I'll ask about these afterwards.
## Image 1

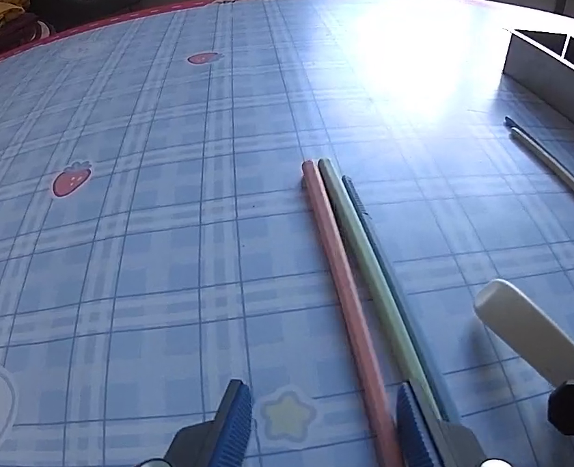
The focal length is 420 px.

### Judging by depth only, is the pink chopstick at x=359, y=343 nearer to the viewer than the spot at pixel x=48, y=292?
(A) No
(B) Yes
(B) Yes

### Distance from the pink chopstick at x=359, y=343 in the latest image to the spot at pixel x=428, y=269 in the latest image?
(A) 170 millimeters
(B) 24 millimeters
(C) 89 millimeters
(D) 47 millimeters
(D) 47 millimeters

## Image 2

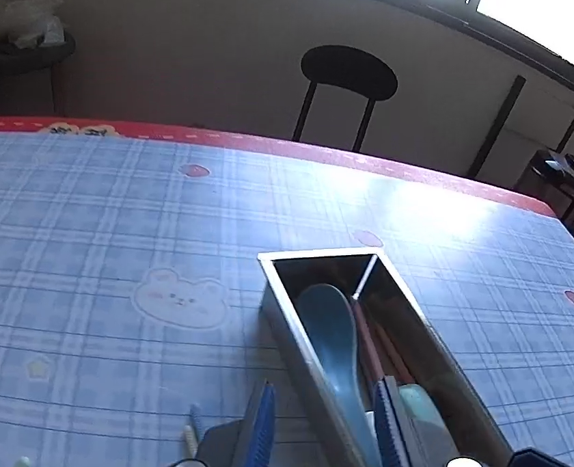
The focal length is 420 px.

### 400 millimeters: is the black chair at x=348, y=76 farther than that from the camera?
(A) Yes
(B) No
(A) Yes

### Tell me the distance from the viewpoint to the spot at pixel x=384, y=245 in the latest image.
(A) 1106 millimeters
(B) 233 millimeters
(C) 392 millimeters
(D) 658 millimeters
(C) 392 millimeters

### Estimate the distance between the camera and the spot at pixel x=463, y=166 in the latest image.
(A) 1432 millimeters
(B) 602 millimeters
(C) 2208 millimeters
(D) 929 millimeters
(A) 1432 millimeters

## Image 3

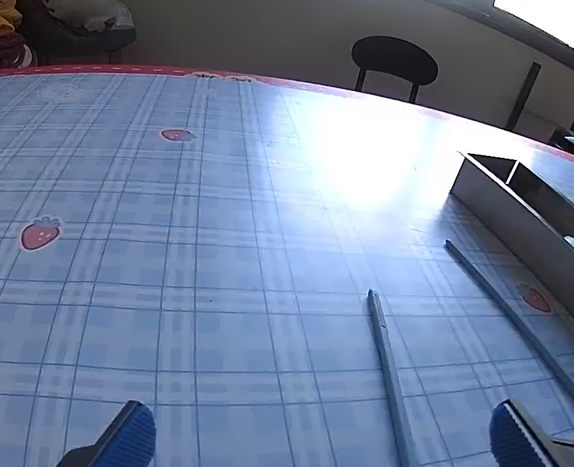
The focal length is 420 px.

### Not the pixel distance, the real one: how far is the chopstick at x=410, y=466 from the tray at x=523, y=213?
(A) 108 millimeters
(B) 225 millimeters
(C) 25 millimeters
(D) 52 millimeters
(B) 225 millimeters

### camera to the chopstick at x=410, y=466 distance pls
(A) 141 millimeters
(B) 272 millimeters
(A) 141 millimeters

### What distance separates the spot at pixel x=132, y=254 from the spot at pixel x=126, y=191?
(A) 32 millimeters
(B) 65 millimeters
(B) 65 millimeters

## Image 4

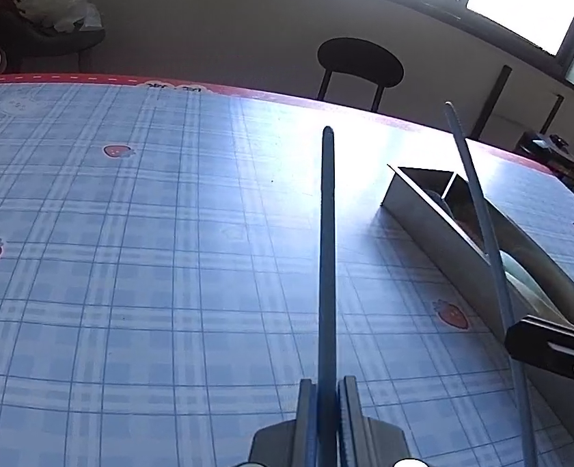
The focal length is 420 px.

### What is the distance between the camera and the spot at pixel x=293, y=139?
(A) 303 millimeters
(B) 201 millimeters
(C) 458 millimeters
(C) 458 millimeters

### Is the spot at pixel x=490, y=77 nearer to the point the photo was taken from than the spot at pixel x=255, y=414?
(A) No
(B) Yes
(A) No

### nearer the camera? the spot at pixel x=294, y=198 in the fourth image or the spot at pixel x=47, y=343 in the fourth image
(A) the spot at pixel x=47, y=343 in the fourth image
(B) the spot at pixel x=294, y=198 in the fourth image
(A) the spot at pixel x=47, y=343 in the fourth image

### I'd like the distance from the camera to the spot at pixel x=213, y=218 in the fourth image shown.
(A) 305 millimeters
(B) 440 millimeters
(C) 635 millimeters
(A) 305 millimeters

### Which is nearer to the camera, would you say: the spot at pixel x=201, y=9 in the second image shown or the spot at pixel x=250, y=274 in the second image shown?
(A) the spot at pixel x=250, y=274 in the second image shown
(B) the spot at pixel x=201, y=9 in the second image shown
(A) the spot at pixel x=250, y=274 in the second image shown

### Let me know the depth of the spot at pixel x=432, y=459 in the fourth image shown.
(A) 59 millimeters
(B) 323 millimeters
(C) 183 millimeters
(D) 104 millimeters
(C) 183 millimeters

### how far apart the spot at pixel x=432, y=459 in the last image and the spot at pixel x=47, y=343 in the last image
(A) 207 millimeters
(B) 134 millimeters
(A) 207 millimeters

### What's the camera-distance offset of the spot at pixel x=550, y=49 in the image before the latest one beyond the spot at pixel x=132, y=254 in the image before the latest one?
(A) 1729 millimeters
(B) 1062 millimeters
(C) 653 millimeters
(B) 1062 millimeters

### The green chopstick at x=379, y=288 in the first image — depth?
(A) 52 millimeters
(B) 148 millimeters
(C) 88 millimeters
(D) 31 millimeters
(B) 148 millimeters

